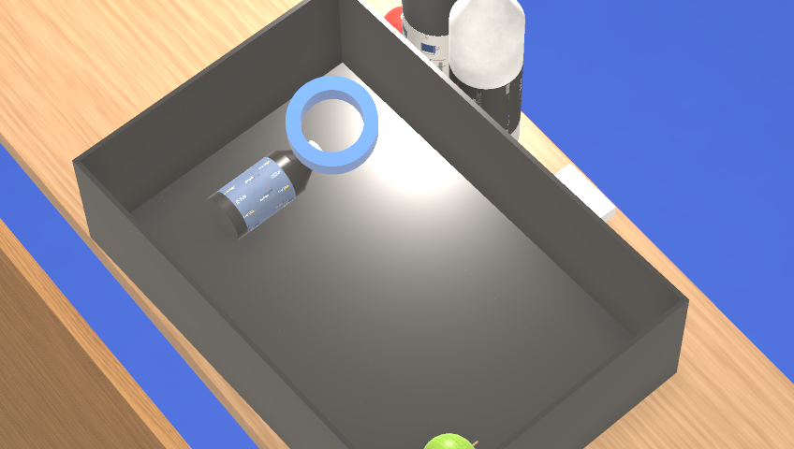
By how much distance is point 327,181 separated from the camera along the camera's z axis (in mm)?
2934

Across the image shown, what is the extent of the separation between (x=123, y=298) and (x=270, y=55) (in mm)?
1129

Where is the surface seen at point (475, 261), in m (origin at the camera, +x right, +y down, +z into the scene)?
(0.093, 0.044, 2.871)

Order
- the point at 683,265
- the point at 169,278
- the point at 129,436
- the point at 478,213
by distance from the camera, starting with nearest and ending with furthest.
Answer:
the point at 129,436
the point at 169,278
the point at 478,213
the point at 683,265

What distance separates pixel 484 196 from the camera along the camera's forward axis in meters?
2.919

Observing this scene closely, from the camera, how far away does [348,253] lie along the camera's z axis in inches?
113.36

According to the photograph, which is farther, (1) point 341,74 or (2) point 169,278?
(1) point 341,74

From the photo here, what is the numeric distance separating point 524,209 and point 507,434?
10.90 inches

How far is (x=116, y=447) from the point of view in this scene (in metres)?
2.626

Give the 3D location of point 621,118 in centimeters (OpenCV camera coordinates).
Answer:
(38.3, -18.2, 410.3)

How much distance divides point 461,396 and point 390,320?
0.426ft

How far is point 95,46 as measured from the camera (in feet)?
10.009

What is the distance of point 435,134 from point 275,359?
349 millimetres

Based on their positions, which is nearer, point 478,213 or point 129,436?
point 129,436

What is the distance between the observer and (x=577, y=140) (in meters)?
4.080

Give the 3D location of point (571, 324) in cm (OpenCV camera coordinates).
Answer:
(20.5, 11.7, 282.4)

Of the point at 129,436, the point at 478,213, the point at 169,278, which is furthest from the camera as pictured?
the point at 478,213

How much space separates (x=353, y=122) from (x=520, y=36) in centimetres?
30.4

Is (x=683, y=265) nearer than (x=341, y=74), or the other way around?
(x=341, y=74)

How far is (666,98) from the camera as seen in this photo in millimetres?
4123

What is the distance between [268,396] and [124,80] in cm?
53.8

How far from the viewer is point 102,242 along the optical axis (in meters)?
2.871

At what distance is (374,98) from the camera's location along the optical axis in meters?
2.997
